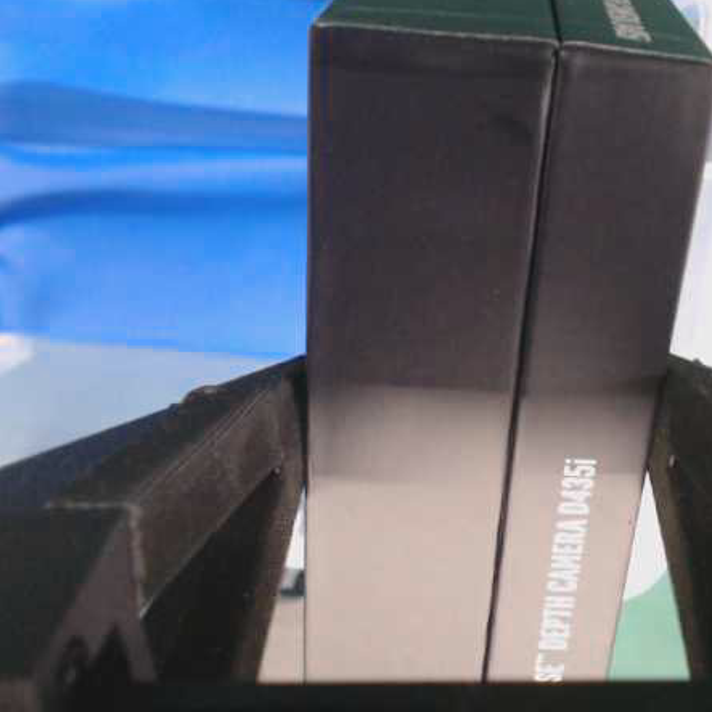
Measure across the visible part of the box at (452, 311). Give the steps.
Real span ≈ 4.7 cm
Edges: (307, 310), (675, 315)
Span in pixels = √((675 − 307)² + (315 − 310)²) = 368 px
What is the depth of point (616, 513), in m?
0.152
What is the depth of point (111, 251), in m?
0.428
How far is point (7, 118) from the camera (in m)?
0.417
